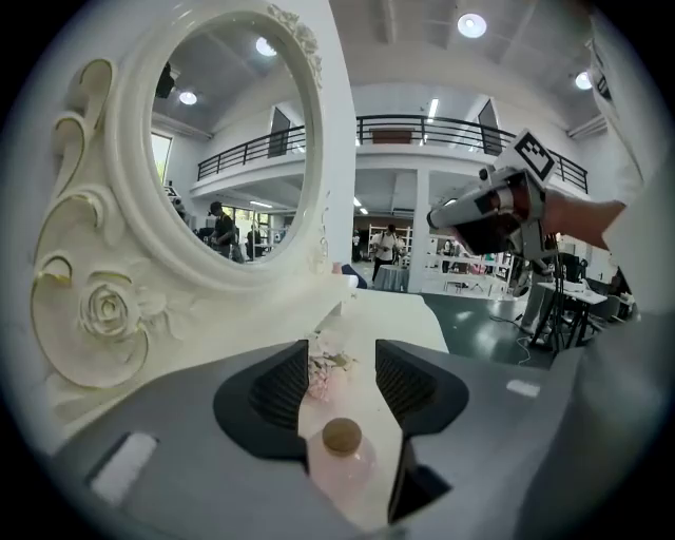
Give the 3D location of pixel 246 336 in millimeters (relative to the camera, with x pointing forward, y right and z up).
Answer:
(216, -145, -107)

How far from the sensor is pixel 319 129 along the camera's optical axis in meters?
0.406

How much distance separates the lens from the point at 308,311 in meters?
0.329

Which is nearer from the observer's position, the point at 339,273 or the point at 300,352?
the point at 300,352

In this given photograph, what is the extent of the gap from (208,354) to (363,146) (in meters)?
3.424

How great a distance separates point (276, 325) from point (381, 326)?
1.013 ft

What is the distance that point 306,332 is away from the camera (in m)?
0.255

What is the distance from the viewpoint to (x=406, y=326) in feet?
1.485

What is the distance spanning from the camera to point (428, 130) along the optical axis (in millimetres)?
2327

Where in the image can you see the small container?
(340, 456)

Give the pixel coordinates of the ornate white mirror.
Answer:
(211, 147)

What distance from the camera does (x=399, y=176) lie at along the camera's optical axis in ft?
9.408

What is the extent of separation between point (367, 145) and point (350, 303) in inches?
123.22

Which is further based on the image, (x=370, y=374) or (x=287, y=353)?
(x=370, y=374)

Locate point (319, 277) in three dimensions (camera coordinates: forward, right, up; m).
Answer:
(0.545, -0.070, -0.034)

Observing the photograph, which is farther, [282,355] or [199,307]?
[199,307]

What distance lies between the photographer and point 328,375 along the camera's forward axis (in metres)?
0.220

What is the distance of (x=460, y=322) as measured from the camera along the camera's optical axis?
1.811 metres

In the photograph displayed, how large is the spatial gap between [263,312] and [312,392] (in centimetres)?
17.1
